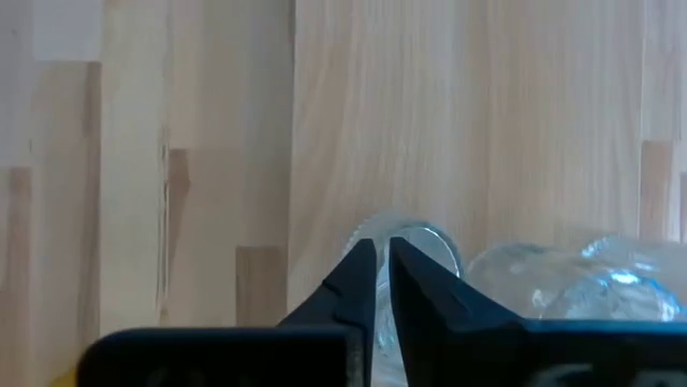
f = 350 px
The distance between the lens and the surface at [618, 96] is 195 millimetres.
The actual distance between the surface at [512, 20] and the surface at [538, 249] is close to 126 millimetres.
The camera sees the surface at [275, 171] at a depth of 229 millimetres.
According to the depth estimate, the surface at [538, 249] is 190 millimetres from the camera.
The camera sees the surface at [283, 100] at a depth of 229 millimetres.
